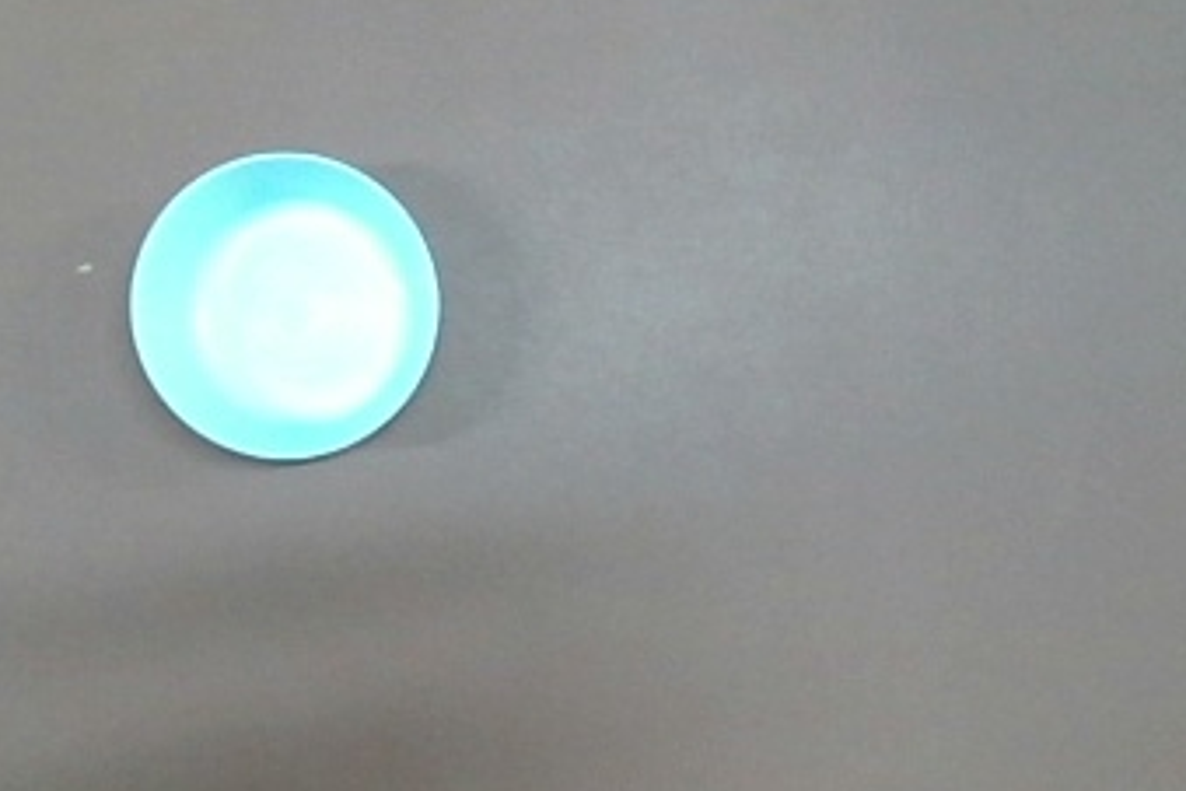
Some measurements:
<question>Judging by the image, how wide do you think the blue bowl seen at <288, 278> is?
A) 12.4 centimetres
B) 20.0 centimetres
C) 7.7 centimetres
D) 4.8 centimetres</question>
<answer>A) 12.4 centimetres</answer>
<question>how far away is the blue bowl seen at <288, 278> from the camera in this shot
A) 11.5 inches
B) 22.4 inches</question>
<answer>B) 22.4 inches</answer>
